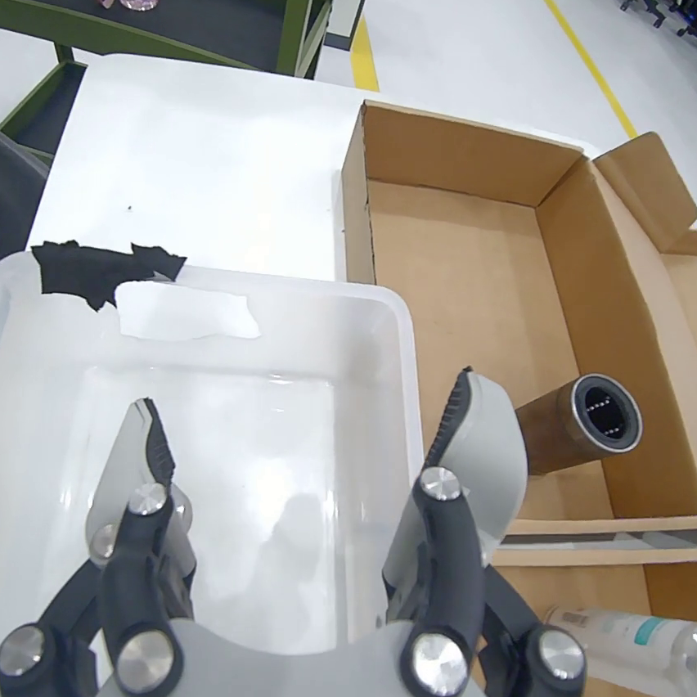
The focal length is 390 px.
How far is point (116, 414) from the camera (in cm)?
25.3
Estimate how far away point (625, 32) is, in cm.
230.0
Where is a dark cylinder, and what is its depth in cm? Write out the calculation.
Pixel: (586, 420)
Endpoints: (568, 383), (589, 460)
Apparent span = sqrt((589 - 568)**2 + (460 - 383)**2) = 80 px
Actual span ~ 5.0 cm
Distance = focal length * actual span / apparent span = 390 * 5.0 / 80 = 24.4 cm
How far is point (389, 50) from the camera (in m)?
1.547
